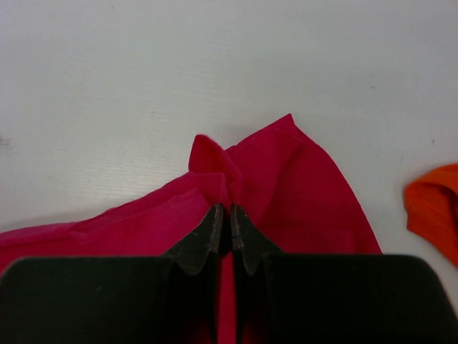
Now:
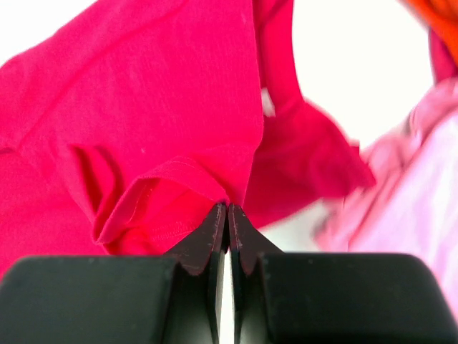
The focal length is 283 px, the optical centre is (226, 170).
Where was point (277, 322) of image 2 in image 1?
on the gripper
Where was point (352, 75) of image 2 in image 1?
out of view
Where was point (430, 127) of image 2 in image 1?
out of view
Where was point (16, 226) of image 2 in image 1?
out of view
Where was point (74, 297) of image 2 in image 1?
on the gripper
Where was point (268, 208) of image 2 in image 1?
out of view
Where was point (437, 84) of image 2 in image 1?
out of view
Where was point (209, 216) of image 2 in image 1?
on the gripper
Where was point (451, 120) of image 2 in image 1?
out of view
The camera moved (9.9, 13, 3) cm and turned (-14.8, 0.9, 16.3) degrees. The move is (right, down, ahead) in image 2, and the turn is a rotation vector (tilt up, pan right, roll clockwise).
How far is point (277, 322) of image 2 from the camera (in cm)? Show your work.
In image 1: it moves with the camera, so can't triangulate
Depth: about 2.8 cm
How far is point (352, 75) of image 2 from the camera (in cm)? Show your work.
In image 1: out of view, so can't triangulate
Depth: about 23.9 cm
